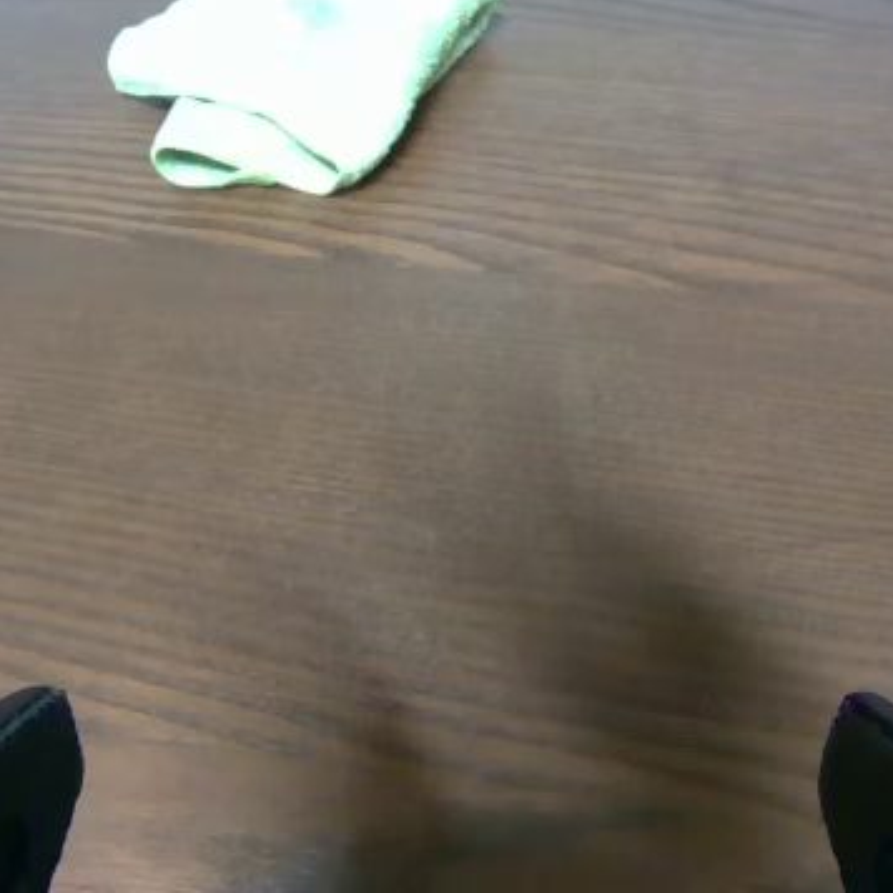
- In the image from the wrist camera, what shift lines the gripper up on the cloth near x=294, y=68?
(A) right by 60 mm, up by 64 mm (B) left by 60 mm, up by 64 mm (C) left by 60 mm, down by 64 mm (D) right by 60 mm, down by 64 mm
- B
- How much more must the gripper move forward for its fingers to be level with the cloth near x=294, y=68?
(A) 293 mm (B) 108 mm (C) 65 mm (D) 178 mm
- A
